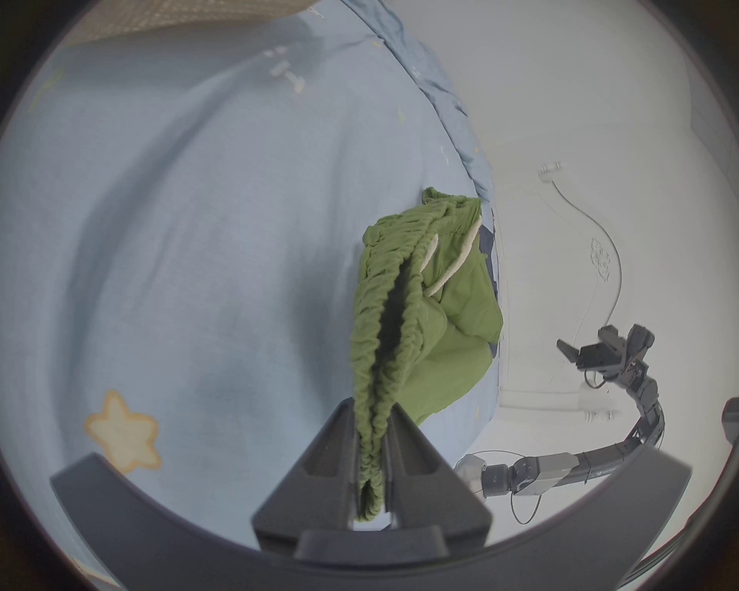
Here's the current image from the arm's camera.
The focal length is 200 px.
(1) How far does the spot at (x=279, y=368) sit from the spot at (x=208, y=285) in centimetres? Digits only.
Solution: 5.4
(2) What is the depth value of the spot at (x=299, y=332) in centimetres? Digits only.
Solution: 10.8
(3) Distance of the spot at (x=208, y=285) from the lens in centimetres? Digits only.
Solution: 7.4
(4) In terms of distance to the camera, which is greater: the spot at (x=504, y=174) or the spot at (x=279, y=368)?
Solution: spot at (x=504, y=174)
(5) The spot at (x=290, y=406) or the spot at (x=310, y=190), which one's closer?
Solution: spot at (x=290, y=406)
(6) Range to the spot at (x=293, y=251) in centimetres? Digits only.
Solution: 10.8
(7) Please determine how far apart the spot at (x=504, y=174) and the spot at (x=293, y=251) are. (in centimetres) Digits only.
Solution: 160.6
